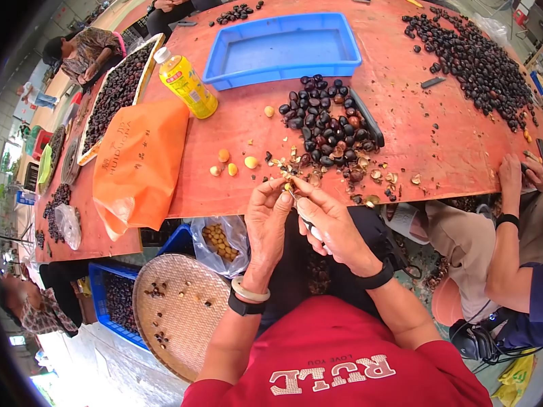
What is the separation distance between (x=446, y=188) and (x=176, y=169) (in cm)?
58.9

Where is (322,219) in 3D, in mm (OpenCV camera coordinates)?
(65, 21, 260)

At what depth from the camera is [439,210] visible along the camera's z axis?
14.38 inches

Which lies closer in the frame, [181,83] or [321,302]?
[181,83]

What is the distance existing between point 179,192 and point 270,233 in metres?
0.26

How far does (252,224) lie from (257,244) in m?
0.03

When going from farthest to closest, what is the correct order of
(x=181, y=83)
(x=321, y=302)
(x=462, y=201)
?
1. (x=462, y=201)
2. (x=321, y=302)
3. (x=181, y=83)

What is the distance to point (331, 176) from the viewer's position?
1.229 feet

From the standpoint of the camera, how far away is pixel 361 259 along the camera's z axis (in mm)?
250

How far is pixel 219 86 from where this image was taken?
44.3 cm

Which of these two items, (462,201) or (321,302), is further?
(462,201)

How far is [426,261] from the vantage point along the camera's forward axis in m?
0.64

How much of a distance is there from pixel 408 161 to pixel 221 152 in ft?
1.25

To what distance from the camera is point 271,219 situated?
0.30 metres

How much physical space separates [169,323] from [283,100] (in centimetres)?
87.4

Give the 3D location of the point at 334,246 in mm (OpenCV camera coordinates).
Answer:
(82, 57, 260)

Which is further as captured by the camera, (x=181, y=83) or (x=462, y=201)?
(x=462, y=201)

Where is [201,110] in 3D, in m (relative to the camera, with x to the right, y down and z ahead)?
(-0.165, -0.209, 0.427)

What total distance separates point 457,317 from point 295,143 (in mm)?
809

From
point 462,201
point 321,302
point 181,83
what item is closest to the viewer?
point 181,83

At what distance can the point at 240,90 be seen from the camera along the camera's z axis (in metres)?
0.46

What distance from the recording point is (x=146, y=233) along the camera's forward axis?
0.67 metres

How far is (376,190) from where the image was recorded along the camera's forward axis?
351mm
